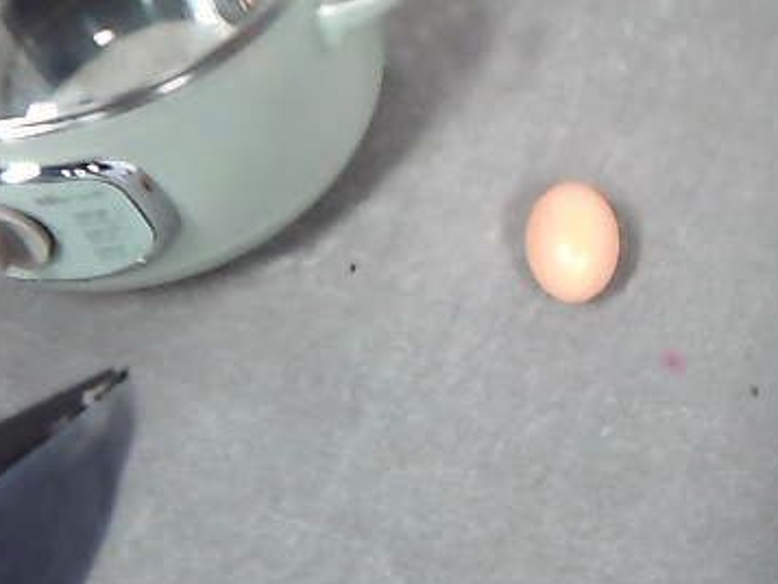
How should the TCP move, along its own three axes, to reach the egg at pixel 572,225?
Right 3.5 cm; down 9.3 cm; forward 28.6 cm
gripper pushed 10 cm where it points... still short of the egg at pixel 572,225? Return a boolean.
True
